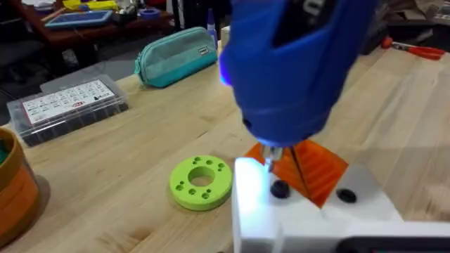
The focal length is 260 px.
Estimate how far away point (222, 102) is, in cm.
55.4
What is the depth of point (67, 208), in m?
0.347
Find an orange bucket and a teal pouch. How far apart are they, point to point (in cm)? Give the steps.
Orange bucket: at (14, 197), depth ≈ 29.2 cm
Teal pouch: at (176, 52), depth ≈ 62.5 cm
Difference across the image ≈ 29.3 cm
Depth difference = 62.5 − 29.2 = 33.3 cm
Straight-line distance = √(difference across the image² + depth difference²) = √(29.3² + 33.3²) = 44.4 cm
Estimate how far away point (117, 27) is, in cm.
138.3
